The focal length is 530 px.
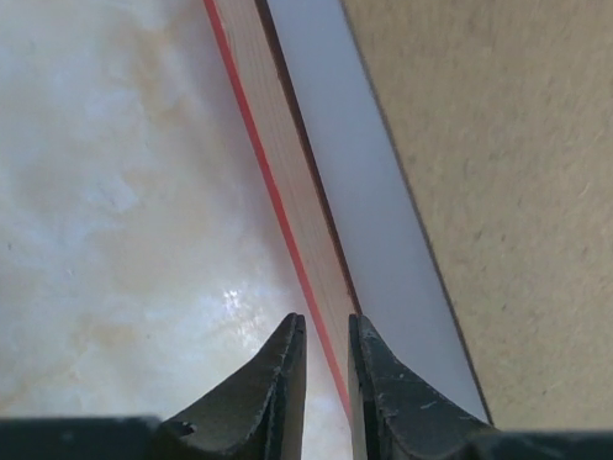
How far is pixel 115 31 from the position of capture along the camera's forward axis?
0.212m

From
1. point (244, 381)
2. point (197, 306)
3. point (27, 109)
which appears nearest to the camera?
point (244, 381)

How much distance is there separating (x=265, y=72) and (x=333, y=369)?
0.461ft

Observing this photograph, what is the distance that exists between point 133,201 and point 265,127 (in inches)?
2.49

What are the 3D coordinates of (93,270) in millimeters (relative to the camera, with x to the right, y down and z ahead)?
(-87, 17, 221)

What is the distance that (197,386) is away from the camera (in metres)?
0.240

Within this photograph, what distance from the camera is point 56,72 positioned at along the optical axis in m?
0.208

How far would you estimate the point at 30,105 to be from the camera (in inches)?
8.14

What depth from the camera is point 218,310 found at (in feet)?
0.781

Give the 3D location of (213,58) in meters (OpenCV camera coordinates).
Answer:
(-0.038, -0.070, 0.223)

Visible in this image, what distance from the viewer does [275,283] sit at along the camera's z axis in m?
0.244

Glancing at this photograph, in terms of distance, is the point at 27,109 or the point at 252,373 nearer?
the point at 252,373

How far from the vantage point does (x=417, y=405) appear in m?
0.081

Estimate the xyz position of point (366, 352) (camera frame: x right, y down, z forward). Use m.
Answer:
(0.012, 0.025, 0.108)

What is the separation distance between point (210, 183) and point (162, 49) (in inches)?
2.20

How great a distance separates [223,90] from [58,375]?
13.7cm

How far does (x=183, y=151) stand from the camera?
8.85 inches

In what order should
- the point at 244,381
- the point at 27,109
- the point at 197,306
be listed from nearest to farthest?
the point at 244,381
the point at 27,109
the point at 197,306

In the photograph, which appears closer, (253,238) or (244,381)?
(244,381)

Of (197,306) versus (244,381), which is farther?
(197,306)

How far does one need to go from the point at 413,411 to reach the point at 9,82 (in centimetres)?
19.6

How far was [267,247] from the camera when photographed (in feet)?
0.789

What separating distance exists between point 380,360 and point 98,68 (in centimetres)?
16.9
